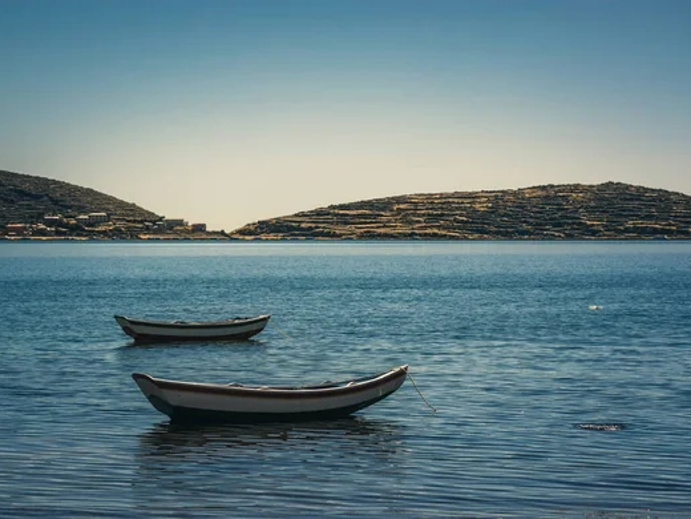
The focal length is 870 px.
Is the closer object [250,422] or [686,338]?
[250,422]

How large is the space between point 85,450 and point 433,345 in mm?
28258

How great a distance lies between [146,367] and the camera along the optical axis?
4140 centimetres

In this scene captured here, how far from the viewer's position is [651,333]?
54637mm

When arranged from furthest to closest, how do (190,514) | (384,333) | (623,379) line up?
1. (384,333)
2. (623,379)
3. (190,514)

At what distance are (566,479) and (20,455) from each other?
13.6 m

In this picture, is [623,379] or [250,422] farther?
[623,379]

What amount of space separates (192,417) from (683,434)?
46.7ft

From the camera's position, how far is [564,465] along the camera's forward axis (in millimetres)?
21557

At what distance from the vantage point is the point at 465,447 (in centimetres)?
2350

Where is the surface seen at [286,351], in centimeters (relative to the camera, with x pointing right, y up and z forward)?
(-325, -508, 4794)

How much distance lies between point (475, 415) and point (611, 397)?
21.2 ft

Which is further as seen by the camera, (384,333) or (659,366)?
(384,333)

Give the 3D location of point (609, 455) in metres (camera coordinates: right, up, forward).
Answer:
(6.76, -5.03, 22.54)

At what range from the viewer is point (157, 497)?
61.5 feet

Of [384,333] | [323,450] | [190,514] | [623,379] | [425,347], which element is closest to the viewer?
[190,514]

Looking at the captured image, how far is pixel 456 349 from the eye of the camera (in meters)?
46.4

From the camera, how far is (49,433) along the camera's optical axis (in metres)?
25.1

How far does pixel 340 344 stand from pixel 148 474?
29.9 meters

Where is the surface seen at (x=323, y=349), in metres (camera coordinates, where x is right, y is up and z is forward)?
(-1.21, -4.94, 48.05)

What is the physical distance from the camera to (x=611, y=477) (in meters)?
20.4

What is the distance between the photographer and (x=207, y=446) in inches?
934

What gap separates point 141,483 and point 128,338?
3619cm
